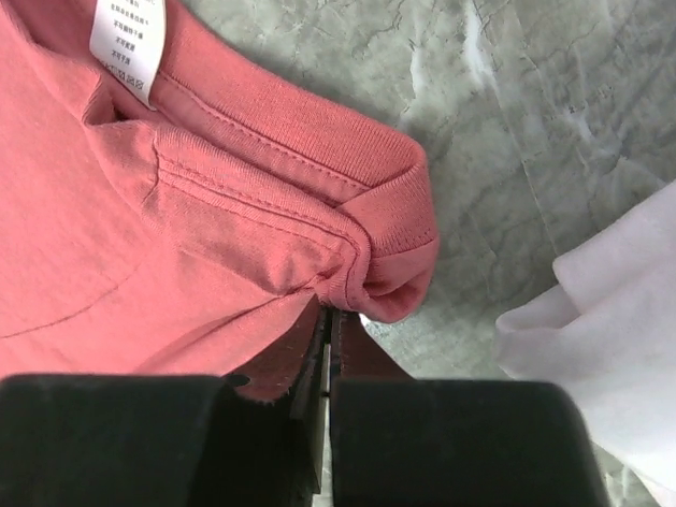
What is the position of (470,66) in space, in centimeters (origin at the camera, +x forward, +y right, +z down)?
(11.1, 3.5, -5.0)

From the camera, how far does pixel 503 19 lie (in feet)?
0.34

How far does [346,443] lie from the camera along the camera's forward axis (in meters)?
0.03

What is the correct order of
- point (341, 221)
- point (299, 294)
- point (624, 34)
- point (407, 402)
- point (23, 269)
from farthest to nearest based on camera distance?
point (23, 269)
point (299, 294)
point (341, 221)
point (624, 34)
point (407, 402)

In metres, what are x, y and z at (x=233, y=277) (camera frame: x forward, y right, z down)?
(0.170, -0.042, 0.010)

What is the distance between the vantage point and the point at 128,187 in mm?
166

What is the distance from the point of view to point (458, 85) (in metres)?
0.11

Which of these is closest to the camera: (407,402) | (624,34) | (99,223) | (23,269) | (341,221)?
(407,402)

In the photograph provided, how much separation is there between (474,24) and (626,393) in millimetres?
101

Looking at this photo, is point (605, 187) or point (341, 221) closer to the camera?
point (605, 187)

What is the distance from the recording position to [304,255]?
154mm

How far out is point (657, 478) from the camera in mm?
116

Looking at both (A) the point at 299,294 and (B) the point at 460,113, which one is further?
(A) the point at 299,294

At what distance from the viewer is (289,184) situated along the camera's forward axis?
14.8 cm

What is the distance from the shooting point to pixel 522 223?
0.12 meters

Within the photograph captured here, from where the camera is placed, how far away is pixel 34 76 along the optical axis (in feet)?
0.52

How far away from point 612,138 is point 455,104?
0.04 meters

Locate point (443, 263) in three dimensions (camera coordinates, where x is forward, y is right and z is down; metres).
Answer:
(0.136, 0.034, 0.003)

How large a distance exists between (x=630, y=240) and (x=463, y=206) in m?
0.04

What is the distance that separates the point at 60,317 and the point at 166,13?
0.17 metres

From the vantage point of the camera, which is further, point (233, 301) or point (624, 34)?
point (233, 301)

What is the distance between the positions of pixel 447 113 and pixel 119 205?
0.14 m
